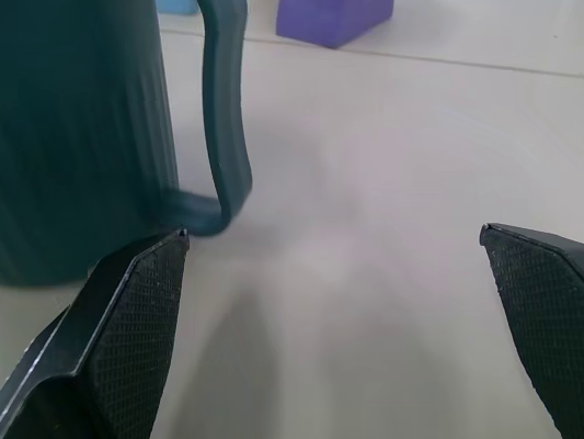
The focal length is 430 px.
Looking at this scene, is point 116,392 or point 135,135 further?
point 135,135

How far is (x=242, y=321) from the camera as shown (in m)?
0.12

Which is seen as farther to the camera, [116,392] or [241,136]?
[241,136]

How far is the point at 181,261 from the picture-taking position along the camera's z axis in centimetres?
9.5

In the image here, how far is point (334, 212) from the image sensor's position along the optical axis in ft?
0.49

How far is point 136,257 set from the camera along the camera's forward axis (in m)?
0.08

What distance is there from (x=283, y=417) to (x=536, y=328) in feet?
0.19

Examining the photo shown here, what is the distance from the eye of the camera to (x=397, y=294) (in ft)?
0.42

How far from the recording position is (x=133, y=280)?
0.231 feet

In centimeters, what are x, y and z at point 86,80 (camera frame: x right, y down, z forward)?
(-4.5, -3.0, 9.4)

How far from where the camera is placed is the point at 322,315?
0.402 ft

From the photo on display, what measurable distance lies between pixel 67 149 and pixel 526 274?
0.10m

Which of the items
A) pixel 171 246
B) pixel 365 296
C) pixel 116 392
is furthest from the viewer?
pixel 365 296

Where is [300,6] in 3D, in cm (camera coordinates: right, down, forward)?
(0.6, -13.4, 27.2)

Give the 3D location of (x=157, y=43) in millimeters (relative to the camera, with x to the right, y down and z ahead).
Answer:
(-35, -45, 111)

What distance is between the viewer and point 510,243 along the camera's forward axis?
0.09 meters

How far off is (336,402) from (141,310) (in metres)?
0.06

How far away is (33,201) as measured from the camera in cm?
10.3

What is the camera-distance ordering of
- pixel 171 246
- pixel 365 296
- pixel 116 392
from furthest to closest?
pixel 365 296 > pixel 171 246 > pixel 116 392

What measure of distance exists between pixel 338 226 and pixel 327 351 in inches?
1.78

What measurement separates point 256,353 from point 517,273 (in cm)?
6.6

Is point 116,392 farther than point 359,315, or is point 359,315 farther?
point 359,315
